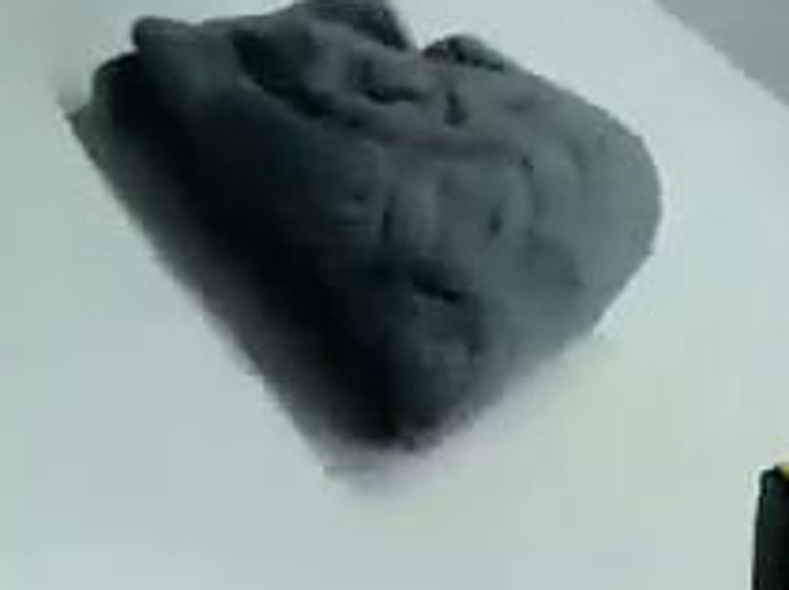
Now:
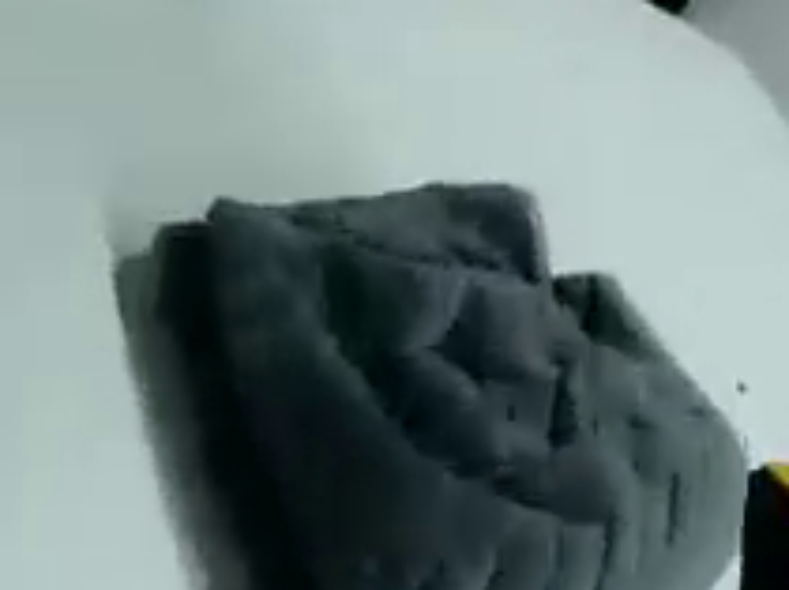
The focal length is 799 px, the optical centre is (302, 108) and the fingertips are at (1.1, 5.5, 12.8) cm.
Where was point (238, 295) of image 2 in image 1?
[170, 70]
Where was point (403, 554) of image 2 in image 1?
[359, 196]
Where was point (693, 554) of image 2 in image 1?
[611, 190]
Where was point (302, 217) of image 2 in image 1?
[209, 24]
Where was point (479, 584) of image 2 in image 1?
[430, 205]
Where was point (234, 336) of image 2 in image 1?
[178, 101]
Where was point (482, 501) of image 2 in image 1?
[408, 156]
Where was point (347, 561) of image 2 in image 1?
[315, 213]
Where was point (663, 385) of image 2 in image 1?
[537, 89]
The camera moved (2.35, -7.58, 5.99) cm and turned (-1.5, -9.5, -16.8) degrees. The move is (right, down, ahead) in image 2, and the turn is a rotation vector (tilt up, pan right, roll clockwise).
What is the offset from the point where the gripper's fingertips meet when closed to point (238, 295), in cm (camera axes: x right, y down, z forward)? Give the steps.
In image 1: (170, 70)
Lens distortion: small
Corrected for the turn = (170, 70) rotated by (1.5, 9.5, 16.8) degrees = (321, 33)
Shift in y = 33 - 295 = -262 px
Pixels from centre = 33 - 108 = -75 px
Depth = (focal length * move down - pixels from centre * move ahead) / shift = (799 * (-7.58) - (-75) * 5.99) / (-262) = (-6056.42 - (-449.25)) / (-262) = -5607.17 / (-262) = 21.4 cm
Right of the camera = (x - centre x) * depth / focal length = (238 - 302) * 21.4 / 799 = -1.7 cm
Down from the camera = (y - centre y) * depth / focal length = (295 - 108) * 21.4 / 799 = 5.0 cm
From the fingertips = (right, down, depth) - fingertips = (-1.7, 5.0, 21.4) - (1.1, 5.5, 12.8) = (-2.8, -0.5, 8.6) cm
If I closed now, would that point be between the fingertips? no
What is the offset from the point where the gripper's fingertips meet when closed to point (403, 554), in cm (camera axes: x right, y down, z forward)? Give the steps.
In image 1: (359, 196)
Lens distortion: too large to triangulate
Estimated depth ≈ 16.5 cm
Right of the camera ≈ 2.4 cm
Down from the camera ≈ 10.4 cm
From the fingertips = (right, down, depth) - fingertips = (2.4, 10.4, 16.5) - (1.1, 5.5, 12.8) = (1.3, 4.9, 3.7) cm
If I closed now, would that point be between the fingertips? no
